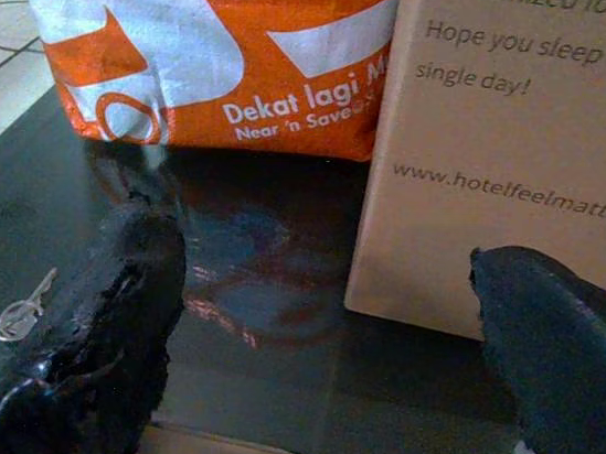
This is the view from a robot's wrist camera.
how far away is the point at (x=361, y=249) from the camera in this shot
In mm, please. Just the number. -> 236
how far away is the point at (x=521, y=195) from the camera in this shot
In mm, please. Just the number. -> 184
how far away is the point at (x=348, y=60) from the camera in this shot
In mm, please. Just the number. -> 286
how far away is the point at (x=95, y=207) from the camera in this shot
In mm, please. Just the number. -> 337
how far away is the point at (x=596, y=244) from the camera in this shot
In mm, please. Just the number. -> 193
